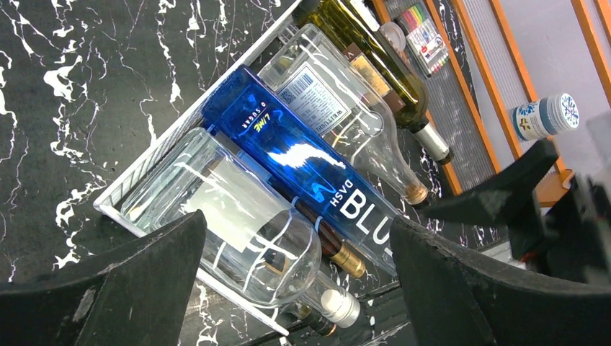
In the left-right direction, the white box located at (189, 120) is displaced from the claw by 95 mm to the left.
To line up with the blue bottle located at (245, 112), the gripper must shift left.
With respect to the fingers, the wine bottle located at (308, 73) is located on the right.
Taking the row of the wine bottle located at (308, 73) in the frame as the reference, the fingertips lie below it.
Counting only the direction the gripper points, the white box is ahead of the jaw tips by 131 mm.
